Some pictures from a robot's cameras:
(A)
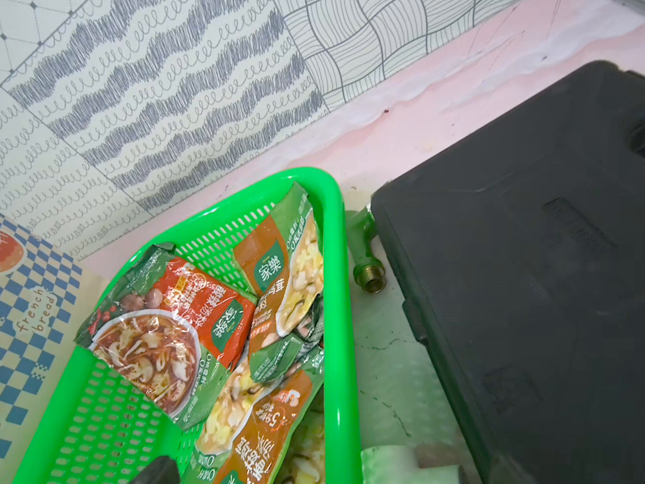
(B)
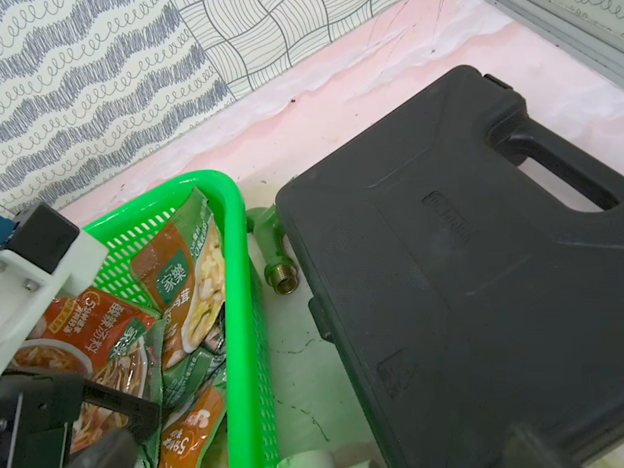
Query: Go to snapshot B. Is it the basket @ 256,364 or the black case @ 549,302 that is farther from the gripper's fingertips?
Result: the black case
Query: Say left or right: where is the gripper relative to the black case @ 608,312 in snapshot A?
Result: left
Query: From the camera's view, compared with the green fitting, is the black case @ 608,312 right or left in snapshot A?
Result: right
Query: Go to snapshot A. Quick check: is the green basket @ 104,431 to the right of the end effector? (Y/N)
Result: N
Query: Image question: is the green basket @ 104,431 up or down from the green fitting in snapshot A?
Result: down
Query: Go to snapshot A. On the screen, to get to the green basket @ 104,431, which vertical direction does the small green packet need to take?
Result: down
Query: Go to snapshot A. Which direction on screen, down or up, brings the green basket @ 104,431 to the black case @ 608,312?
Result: up
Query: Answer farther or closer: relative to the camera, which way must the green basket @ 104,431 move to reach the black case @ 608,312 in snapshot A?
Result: closer
